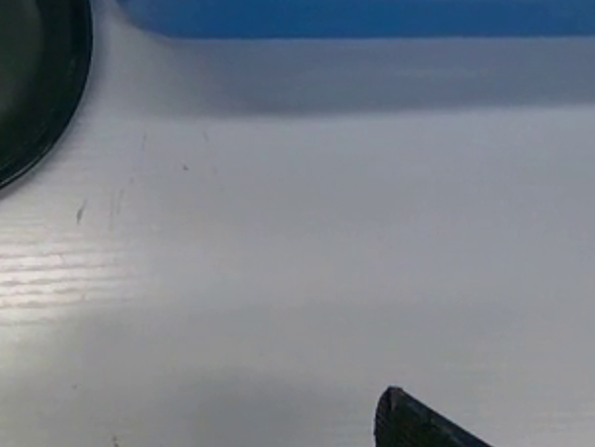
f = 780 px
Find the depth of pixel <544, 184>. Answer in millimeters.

That's 392 millimeters.

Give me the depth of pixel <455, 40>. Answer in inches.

The depth is 15.2 inches.

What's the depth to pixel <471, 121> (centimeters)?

Maybe 38.5 centimeters.

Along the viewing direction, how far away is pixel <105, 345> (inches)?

Pixel <105, 345> sits about 12.8 inches away.

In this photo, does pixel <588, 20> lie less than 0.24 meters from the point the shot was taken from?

no

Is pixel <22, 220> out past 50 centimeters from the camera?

no

